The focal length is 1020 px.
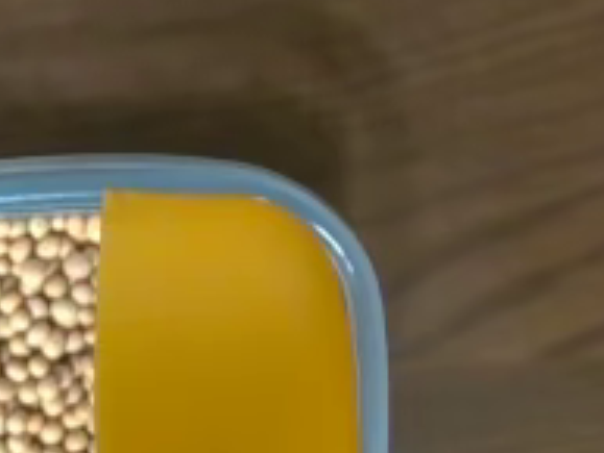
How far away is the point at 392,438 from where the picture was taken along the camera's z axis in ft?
1.124

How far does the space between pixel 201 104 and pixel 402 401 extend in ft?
0.381

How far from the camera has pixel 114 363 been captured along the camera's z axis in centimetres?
11.5

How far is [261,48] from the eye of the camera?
32.3 cm

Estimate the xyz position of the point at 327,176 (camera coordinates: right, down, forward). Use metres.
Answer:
(0.006, -0.015, 0.330)

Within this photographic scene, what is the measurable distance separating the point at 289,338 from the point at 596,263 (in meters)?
0.248

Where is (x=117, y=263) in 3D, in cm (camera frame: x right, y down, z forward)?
(-2.2, 0.4, 12.1)

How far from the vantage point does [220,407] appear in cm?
11.6

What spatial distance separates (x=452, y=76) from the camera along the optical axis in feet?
1.101

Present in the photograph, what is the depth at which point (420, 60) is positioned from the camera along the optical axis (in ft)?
1.094

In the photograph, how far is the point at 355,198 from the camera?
33.3cm

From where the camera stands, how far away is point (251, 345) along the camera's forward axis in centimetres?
11.9

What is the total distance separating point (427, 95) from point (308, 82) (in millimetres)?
37

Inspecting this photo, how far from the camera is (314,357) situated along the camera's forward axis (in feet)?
0.397

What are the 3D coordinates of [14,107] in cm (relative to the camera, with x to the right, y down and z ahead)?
(-8.9, -3.7, 30.9)

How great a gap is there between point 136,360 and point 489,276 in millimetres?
241
